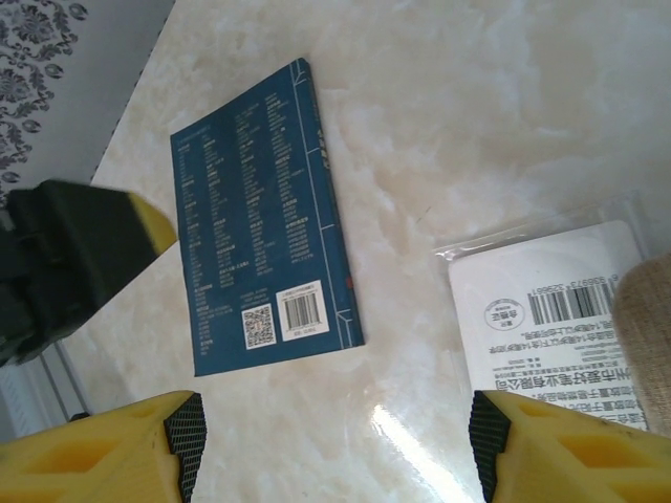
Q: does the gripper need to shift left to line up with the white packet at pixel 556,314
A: No.
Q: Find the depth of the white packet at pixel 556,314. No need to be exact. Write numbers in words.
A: Seventeen centimetres.
